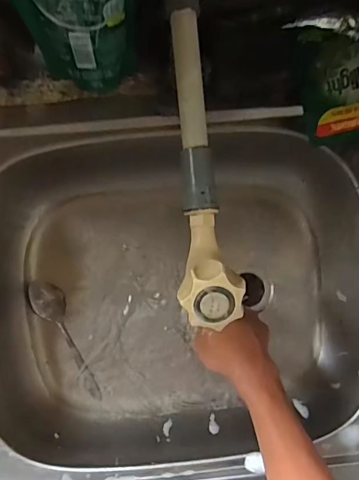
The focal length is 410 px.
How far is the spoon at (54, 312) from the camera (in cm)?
55.8
